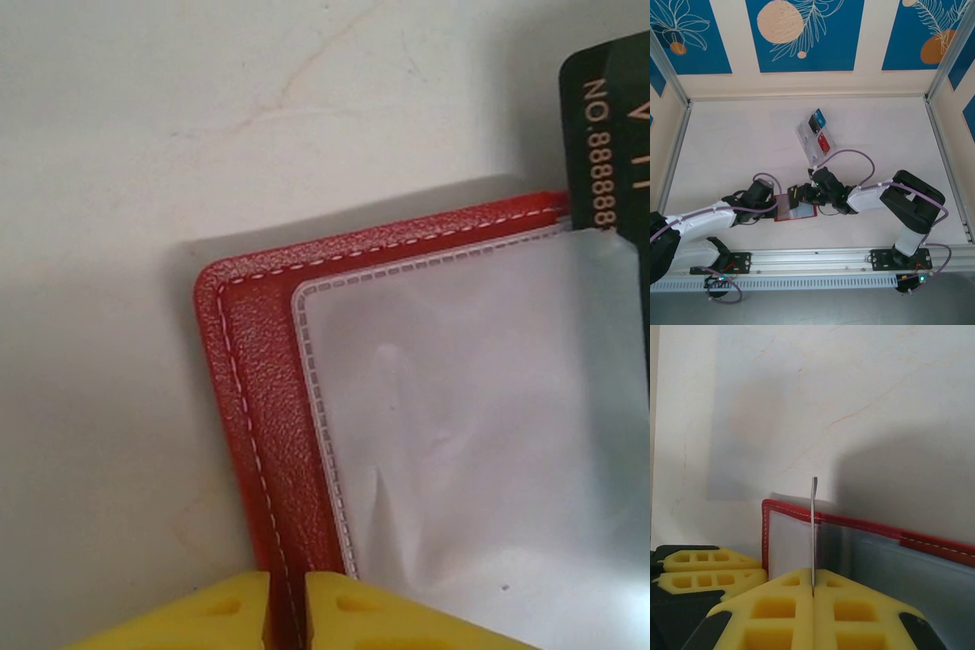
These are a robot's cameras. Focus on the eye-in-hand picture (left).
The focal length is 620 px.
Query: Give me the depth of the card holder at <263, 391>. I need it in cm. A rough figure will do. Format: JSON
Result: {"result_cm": 9}
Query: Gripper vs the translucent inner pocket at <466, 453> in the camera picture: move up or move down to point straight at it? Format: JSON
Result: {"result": "up"}
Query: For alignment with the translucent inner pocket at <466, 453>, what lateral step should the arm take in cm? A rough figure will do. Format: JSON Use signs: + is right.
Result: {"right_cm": 3}
